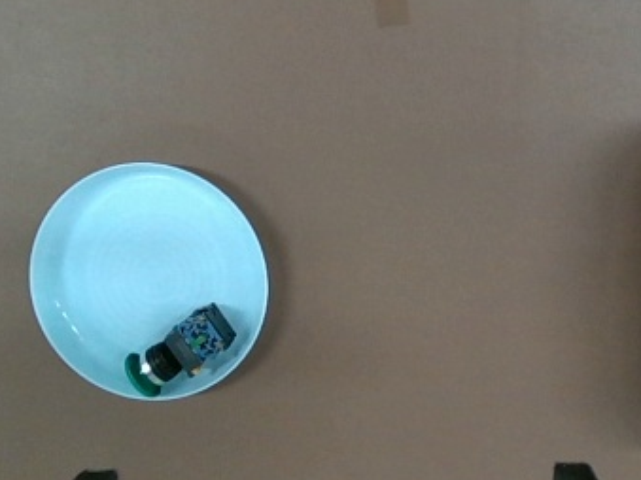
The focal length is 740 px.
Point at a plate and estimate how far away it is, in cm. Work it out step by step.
Position in the image: (118, 256)
Endpoints: (29, 281), (267, 281)
Span in the image = 267 - 29 = 238 px
Actual span ≈ 18.4 cm
Depth = focal length * actual span / span in the image = 740 * 18.4 / 238 = 57.2 cm
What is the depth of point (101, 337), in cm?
57.8
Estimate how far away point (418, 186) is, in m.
0.555
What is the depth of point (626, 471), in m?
0.572
